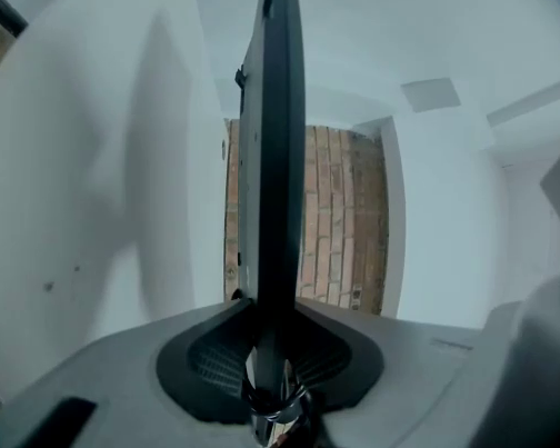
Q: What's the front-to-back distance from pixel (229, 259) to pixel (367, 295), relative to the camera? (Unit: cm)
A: about 12.8 cm
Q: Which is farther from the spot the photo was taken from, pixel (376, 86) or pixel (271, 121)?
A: pixel (376, 86)
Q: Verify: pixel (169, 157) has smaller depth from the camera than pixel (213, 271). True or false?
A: true
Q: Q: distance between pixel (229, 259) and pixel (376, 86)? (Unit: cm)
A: about 90.1 cm
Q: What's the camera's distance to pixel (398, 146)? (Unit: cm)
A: about 60.1 cm
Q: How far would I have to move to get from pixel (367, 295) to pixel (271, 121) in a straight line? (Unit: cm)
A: about 88.1 cm
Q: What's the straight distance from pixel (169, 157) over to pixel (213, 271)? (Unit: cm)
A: about 37.2 cm
